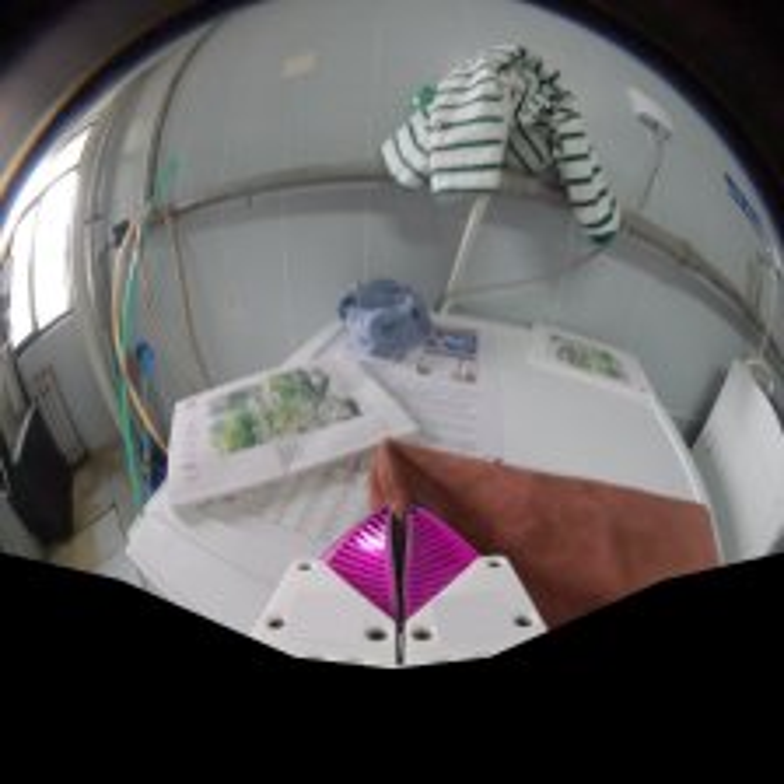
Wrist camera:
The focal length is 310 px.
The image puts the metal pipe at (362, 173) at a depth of 425mm.
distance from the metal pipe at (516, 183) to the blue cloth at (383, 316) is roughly 306mm
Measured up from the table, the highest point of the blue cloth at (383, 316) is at 60mm.
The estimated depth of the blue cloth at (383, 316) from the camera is 434mm.
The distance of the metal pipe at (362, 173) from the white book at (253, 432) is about 448mm.
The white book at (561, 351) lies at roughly 455mm from the camera.
